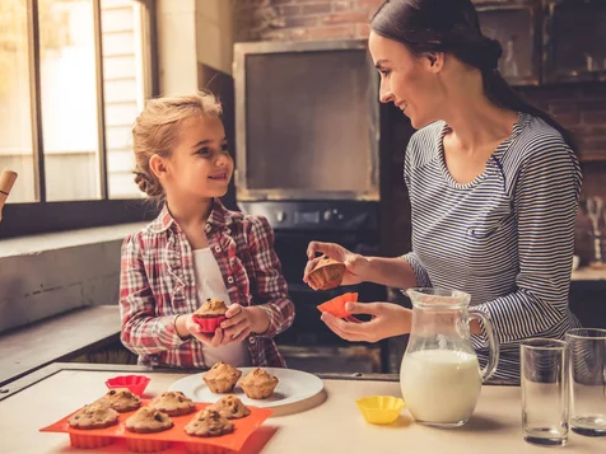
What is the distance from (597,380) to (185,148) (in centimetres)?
110

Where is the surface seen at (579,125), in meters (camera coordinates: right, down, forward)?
(1.48, -0.54, 3.79)

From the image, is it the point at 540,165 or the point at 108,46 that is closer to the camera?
the point at 540,165

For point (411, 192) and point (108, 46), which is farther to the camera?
point (108, 46)

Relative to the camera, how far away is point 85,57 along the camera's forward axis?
2982 millimetres

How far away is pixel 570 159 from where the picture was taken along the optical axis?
52.9 inches

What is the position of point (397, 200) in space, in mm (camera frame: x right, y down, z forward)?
(531, -150, 3969)

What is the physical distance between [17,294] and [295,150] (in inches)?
62.0

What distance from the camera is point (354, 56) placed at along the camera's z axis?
10.3 feet

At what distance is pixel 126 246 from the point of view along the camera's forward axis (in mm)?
1696

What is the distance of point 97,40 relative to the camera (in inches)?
121

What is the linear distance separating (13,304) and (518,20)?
103 inches

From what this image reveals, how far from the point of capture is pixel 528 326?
1.27 meters

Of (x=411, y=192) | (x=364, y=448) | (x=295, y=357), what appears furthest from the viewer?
(x=295, y=357)

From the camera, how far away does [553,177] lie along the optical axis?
1328 millimetres

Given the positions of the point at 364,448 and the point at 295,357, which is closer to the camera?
the point at 364,448

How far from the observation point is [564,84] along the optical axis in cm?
372

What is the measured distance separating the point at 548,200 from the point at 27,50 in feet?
6.52

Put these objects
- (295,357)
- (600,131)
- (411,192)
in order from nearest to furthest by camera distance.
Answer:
1. (411,192)
2. (295,357)
3. (600,131)

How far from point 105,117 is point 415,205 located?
192cm

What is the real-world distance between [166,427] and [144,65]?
2.76 meters

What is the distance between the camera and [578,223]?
377 cm

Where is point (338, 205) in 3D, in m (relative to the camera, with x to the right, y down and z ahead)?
(0.15, -0.10, 3.11)
